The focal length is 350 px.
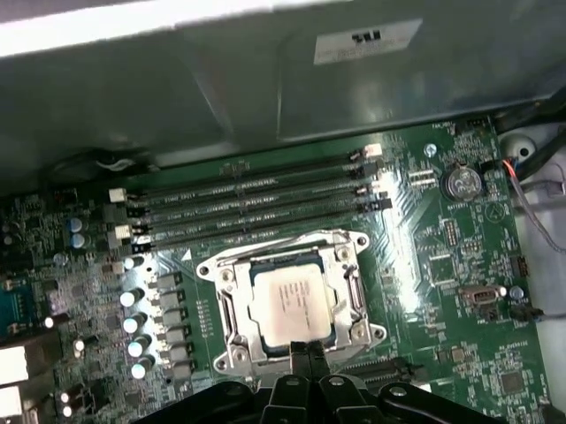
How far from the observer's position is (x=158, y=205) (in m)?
0.204

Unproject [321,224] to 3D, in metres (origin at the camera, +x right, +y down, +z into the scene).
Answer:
(0.022, 0.005, 0.207)

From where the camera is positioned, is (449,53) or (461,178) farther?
(461,178)

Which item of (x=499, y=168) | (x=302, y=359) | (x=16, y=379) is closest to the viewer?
(x=302, y=359)

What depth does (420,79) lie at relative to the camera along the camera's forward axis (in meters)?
0.144

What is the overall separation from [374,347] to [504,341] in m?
0.080

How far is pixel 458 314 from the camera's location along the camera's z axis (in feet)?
0.684

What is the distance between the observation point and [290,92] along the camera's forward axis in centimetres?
13.4

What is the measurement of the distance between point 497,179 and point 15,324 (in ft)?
0.971

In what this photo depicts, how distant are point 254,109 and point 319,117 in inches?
1.60

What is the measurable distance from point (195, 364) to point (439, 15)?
0.202 meters

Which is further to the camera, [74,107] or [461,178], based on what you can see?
[461,178]

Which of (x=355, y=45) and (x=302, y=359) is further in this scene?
(x=302, y=359)

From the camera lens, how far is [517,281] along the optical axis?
211 mm

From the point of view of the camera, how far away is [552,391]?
0.724ft

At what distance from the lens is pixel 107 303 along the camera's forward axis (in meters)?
0.203

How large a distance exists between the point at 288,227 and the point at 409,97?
0.309 ft

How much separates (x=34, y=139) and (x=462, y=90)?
191mm

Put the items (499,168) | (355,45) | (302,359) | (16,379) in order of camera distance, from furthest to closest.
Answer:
1. (499,168)
2. (16,379)
3. (302,359)
4. (355,45)

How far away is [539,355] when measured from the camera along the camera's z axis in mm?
209

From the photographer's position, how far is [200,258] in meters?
0.206

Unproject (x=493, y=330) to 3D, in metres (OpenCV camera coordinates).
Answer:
(0.126, 0.069, 0.209)

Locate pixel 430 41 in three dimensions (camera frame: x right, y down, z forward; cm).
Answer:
(4.6, -5.5, 11.0)
